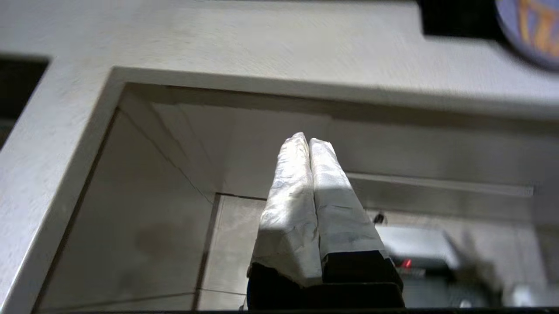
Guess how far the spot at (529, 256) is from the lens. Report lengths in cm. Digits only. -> 104.9
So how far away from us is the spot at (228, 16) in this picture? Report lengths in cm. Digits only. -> 46.5
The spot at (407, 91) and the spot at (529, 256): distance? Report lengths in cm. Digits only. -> 107.5
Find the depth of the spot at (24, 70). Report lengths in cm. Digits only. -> 45.8
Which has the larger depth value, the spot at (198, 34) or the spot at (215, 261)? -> spot at (215, 261)
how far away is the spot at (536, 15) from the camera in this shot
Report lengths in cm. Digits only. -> 42.8
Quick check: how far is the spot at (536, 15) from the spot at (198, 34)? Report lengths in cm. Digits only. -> 51.2
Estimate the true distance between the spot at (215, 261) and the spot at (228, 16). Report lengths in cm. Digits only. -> 90.3
